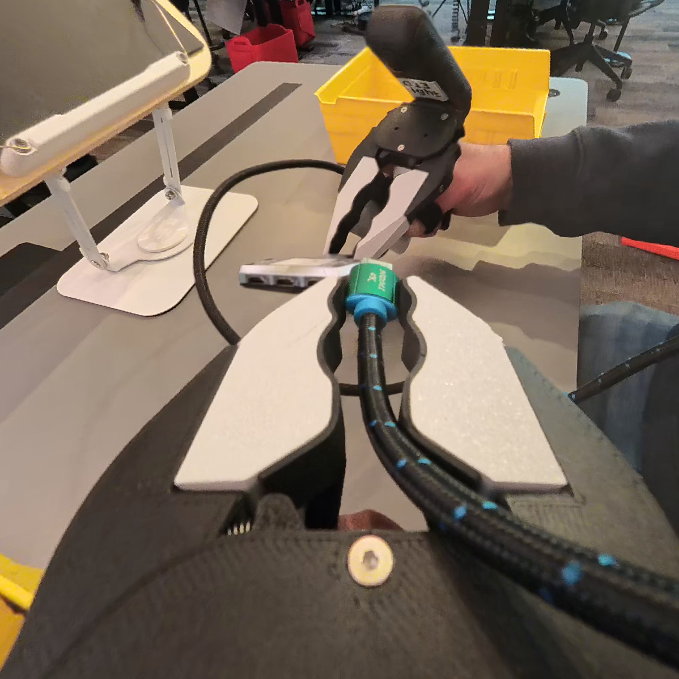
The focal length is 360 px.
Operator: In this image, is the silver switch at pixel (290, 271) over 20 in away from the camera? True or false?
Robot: false
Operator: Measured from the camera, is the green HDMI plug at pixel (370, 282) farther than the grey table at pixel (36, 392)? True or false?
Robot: false
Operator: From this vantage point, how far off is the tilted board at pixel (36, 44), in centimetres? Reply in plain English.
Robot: The tilted board at pixel (36, 44) has a depth from the camera of 30.8 cm.
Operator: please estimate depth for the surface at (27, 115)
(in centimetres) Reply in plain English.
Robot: The surface at (27, 115) has a depth from the camera of 29.3 cm.
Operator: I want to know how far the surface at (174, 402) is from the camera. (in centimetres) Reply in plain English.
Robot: From the viewpoint of this photo, the surface at (174, 402) is 8.3 cm away.
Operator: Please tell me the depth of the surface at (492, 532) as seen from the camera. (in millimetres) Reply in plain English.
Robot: The estimated depth of the surface at (492, 532) from the camera is 52 mm.
